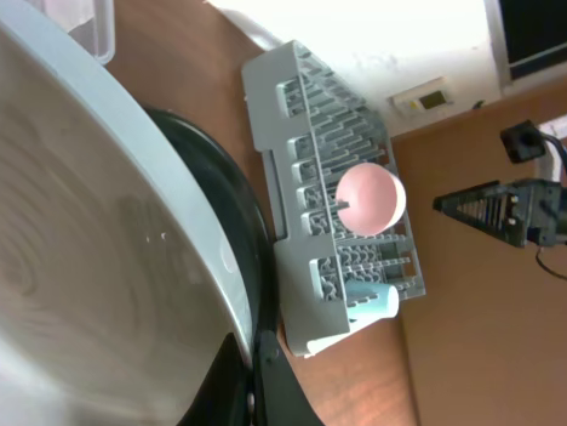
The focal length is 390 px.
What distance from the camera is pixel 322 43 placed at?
777mm

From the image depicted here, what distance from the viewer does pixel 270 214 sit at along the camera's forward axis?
0.637m

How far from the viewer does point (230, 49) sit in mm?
664

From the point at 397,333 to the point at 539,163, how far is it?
697mm

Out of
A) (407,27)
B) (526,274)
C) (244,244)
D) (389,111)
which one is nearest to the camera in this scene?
(244,244)

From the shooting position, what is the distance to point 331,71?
0.764m

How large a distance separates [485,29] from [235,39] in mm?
501

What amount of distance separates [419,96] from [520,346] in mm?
630

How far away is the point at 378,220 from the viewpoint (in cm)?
65.0

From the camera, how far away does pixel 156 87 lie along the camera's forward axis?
0.483 meters

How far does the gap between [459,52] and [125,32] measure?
2.317ft

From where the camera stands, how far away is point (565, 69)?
37.21 inches

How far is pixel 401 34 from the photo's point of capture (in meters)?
0.783

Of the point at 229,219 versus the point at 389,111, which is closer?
the point at 229,219

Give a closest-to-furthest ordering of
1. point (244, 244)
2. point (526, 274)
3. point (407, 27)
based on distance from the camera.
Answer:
point (244, 244) → point (407, 27) → point (526, 274)

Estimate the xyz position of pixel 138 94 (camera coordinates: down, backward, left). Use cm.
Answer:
(-14.1, -45.3, 17.2)

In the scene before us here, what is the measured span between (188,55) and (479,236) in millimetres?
807

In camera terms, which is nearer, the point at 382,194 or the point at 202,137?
the point at 202,137

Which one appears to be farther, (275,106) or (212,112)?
(275,106)

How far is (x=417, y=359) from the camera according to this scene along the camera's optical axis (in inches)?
40.97

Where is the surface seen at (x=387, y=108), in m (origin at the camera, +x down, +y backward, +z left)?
(-0.269, -1.036, -0.265)

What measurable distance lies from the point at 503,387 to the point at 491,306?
0.597 feet

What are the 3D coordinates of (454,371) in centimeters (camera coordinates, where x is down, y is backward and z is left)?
(38.9, -99.0, -41.7)
